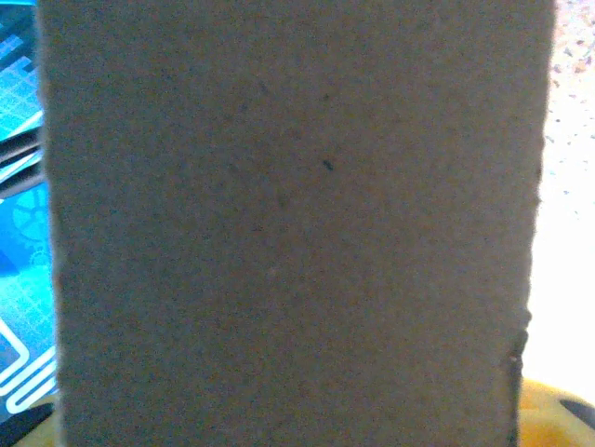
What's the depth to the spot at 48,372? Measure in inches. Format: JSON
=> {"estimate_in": 32.1}
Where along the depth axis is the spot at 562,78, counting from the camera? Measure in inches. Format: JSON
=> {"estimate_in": 4.1}
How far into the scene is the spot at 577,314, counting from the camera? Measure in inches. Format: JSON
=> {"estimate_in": 7.2}
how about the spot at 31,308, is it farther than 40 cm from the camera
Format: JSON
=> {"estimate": true}
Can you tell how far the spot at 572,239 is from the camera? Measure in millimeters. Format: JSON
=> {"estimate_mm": 148}
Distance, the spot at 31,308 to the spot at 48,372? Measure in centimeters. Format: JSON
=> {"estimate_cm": 15.1}
